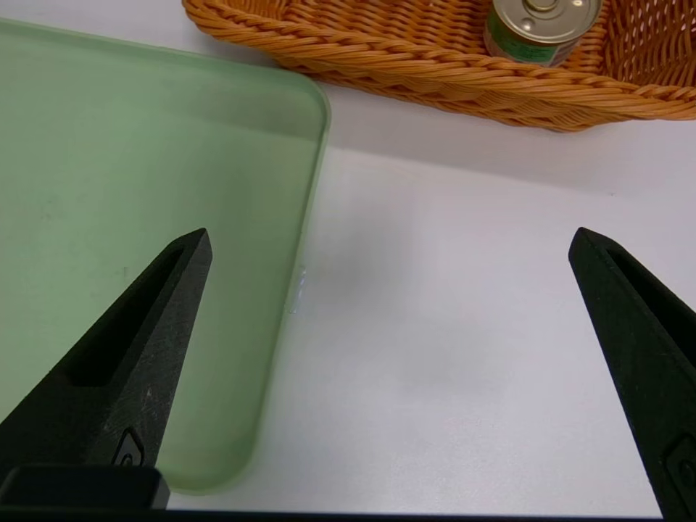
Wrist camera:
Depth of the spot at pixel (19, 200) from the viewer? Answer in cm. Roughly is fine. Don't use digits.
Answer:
Thirty centimetres.
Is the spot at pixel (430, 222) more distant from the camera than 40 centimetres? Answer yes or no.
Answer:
No.
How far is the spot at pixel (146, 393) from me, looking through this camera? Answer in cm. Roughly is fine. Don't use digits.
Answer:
Eight centimetres.
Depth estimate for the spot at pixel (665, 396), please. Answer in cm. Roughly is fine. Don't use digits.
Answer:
Eight centimetres.
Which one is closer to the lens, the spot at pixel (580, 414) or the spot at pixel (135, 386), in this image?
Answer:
The spot at pixel (135, 386).
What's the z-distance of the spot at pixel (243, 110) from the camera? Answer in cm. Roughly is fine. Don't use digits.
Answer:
Thirty-two centimetres.
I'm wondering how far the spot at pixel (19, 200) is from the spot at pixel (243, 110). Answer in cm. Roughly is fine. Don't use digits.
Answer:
Sixteen centimetres.
